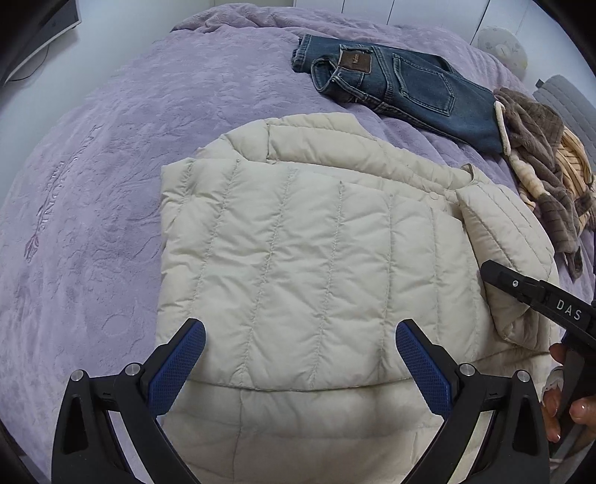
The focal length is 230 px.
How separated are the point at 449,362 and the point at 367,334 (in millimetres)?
67

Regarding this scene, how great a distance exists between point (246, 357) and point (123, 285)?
0.126 metres

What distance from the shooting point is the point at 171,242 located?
141mm

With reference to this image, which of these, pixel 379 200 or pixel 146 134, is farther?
pixel 146 134

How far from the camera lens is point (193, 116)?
9.21 inches

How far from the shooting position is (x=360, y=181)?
183mm

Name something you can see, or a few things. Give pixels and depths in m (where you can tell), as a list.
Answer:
- purple bedspread (93, 168)
- cream quilted puffer jacket (298, 238): 0.148 m

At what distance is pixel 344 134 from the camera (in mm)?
192

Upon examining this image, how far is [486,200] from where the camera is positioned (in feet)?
0.571

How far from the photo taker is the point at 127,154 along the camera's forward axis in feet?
0.656

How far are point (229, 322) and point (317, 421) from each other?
8.4cm

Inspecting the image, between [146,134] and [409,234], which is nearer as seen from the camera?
[409,234]

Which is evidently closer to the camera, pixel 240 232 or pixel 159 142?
pixel 240 232

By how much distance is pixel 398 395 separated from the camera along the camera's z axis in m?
0.125

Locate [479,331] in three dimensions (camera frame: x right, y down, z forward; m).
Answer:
(0.146, 0.063, 0.135)

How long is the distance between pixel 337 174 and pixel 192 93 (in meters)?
0.277

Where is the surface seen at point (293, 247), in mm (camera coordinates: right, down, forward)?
(-4, -4, 146)

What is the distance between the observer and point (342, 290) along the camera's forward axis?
140 mm
